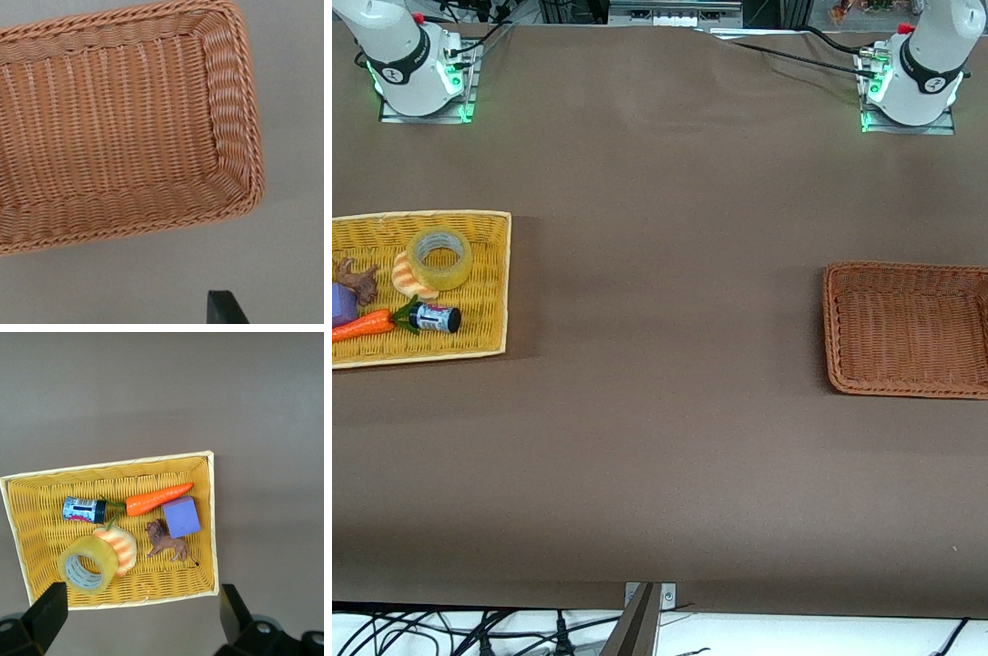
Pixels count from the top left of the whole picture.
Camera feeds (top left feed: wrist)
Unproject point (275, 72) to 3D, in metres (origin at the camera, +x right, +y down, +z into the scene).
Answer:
(0.132, -0.107, 0.578)

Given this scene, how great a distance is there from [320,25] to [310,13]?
19 mm

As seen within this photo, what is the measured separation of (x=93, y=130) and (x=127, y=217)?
10.8 centimetres

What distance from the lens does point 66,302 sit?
0.609 metres

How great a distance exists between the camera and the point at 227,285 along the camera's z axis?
635 mm

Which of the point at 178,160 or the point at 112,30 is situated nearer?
the point at 112,30

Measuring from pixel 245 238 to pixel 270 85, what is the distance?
19.2 centimetres

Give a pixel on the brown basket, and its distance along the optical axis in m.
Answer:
(93, 127), 0.557 m

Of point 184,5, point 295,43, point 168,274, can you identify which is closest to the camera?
point 184,5

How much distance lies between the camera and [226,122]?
0.556 meters

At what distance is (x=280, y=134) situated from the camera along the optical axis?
59.8 centimetres

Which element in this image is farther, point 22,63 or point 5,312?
point 5,312

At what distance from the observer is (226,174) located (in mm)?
579

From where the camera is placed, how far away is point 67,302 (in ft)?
2.000

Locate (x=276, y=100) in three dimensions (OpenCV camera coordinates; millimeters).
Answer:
(134, -74, 587)

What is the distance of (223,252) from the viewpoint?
0.624 meters

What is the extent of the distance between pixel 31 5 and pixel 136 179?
23.8cm

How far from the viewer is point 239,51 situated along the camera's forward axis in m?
0.503
